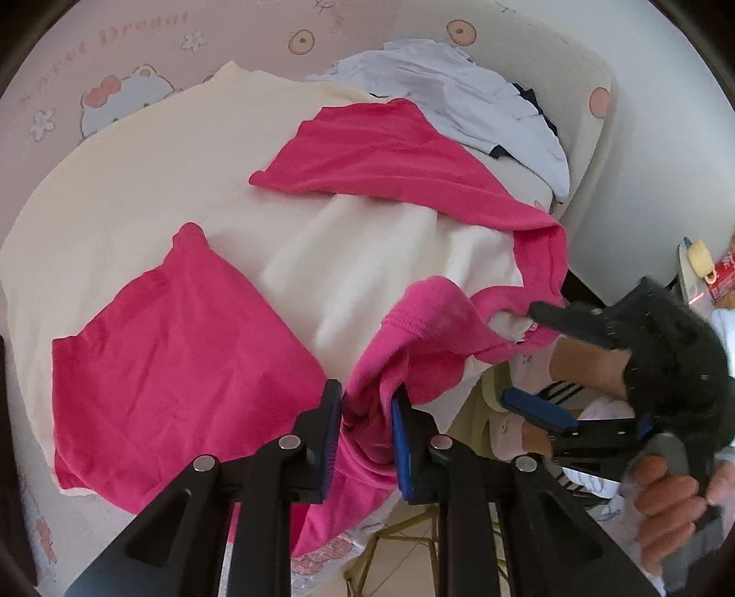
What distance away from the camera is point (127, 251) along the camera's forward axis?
179 millimetres

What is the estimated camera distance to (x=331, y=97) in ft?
1.02

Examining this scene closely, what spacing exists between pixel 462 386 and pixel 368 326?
7.1 cm

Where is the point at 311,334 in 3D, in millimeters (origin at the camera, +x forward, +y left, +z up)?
(170, 33, -15)

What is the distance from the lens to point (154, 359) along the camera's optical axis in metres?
0.15

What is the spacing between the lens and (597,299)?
0.64m

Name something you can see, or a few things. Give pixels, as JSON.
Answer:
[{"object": "pink cartoon-print backrest", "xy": [115, 69]}]

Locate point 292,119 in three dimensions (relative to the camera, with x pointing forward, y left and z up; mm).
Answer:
(280, 89, 232)

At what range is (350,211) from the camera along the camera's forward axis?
215mm

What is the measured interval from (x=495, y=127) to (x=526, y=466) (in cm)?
39.8

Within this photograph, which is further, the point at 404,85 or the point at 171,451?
the point at 404,85

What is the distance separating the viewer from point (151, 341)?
15.1 cm

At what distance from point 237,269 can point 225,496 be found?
0.14 meters

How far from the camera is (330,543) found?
115 mm

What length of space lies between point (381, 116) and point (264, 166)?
0.16 meters

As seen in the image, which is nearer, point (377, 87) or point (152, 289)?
point (152, 289)

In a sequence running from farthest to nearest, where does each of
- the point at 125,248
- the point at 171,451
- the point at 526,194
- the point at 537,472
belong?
the point at 526,194
the point at 125,248
the point at 171,451
the point at 537,472

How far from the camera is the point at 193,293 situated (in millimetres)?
165
